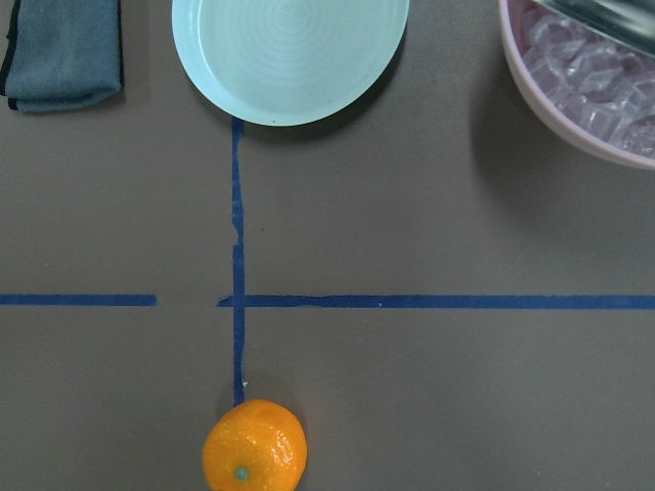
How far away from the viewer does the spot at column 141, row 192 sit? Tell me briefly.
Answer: Roughly 15.7 inches from the viewpoint.
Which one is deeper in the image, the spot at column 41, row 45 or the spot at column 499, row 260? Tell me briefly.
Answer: I'd go with the spot at column 41, row 45.
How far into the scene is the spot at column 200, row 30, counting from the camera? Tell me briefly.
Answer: Roughly 15.1 inches.
